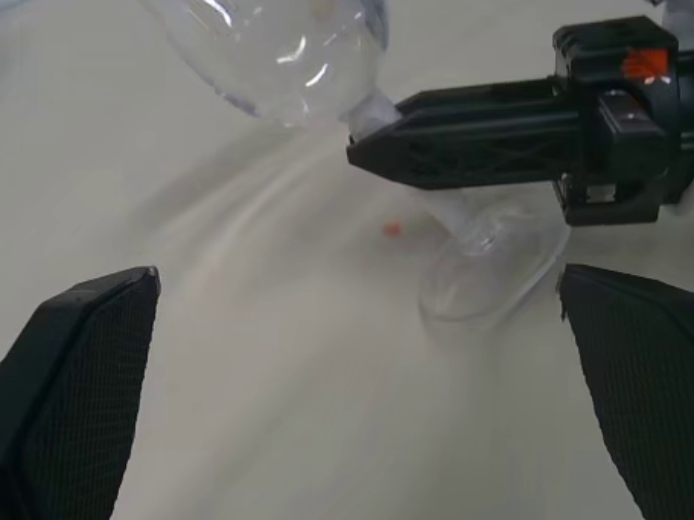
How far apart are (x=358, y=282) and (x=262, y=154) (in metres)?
0.112

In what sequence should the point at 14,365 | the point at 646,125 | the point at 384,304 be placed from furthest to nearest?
1. the point at 384,304
2. the point at 646,125
3. the point at 14,365

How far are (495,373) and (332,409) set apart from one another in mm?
62

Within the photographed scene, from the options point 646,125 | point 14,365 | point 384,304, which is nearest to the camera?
point 14,365

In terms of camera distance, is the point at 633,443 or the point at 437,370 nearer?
the point at 633,443

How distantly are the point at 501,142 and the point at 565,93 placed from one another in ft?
0.080

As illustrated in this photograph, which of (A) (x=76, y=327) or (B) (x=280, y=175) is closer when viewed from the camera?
(A) (x=76, y=327)

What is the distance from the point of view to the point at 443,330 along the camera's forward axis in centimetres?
24.1

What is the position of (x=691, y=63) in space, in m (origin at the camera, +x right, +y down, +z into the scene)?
(0.100, -0.057, 0.175)

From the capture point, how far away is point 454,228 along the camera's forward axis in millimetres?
248

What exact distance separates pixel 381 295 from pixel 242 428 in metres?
0.080

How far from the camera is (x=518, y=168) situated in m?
0.195

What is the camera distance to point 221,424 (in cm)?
21.5

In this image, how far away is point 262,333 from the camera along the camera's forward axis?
0.800ft

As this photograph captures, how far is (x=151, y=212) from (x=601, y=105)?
0.708 ft

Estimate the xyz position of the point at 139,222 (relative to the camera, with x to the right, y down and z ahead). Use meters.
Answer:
(-0.105, -0.019, 0.296)

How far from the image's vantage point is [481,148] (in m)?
0.191

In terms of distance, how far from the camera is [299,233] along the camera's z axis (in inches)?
11.24

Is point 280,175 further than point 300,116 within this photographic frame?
Yes

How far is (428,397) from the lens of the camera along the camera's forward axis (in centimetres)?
22.0

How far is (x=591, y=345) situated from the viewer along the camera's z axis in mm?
96

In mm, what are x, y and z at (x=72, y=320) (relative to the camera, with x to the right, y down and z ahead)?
(-34, 7, 72)

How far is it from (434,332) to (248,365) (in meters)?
0.074
